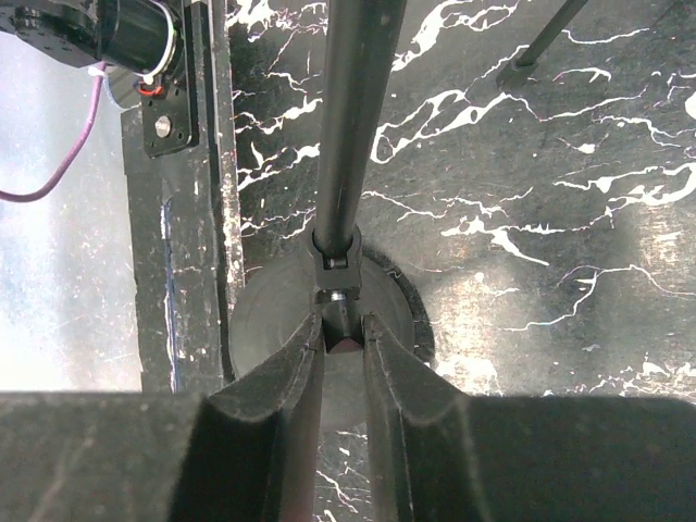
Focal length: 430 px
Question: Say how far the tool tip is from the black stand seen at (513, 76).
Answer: 18.5 cm

